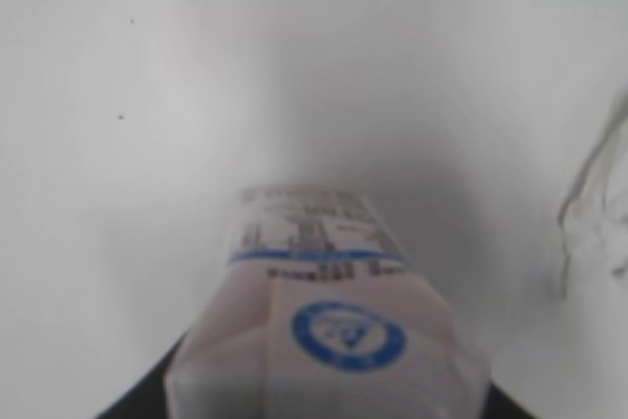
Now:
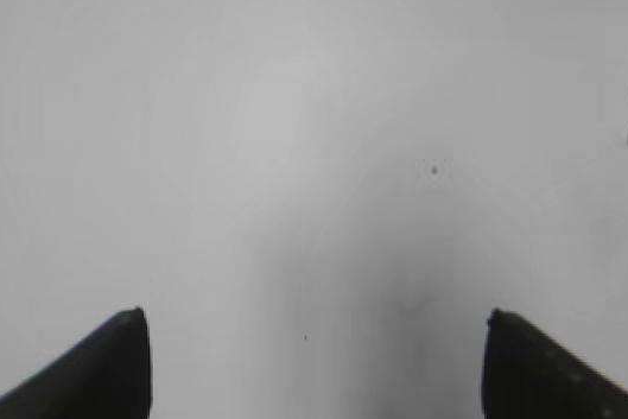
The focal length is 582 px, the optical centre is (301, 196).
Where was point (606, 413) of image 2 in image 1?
on the gripper
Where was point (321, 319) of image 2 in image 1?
out of view
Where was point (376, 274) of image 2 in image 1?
out of view
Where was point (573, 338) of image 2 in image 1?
out of view
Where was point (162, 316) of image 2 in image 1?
out of view
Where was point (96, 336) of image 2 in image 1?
on the gripper
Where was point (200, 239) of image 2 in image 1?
out of view
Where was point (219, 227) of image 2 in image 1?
out of view
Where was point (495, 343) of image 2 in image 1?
on the gripper
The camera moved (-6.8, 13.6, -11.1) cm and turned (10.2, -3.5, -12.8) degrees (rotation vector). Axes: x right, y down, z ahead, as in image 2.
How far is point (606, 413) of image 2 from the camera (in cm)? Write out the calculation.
In image 1: it moves with the camera, so can't triangulate
Depth: about 8.0 cm
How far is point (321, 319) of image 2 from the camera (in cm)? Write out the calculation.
In image 1: out of view, so can't triangulate
Depth: about 32.8 cm
